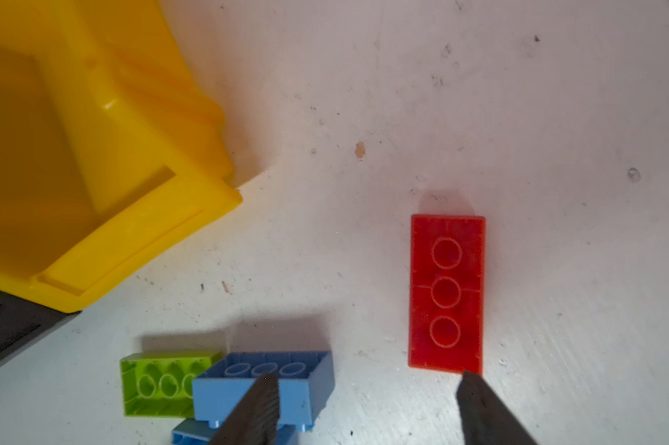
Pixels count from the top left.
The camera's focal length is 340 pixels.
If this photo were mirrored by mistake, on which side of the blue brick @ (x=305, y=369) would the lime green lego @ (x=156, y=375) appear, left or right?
right

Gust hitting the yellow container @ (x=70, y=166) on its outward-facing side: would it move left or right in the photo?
right

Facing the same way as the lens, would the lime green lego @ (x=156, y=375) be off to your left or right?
left

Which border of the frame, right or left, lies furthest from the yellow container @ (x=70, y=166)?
right

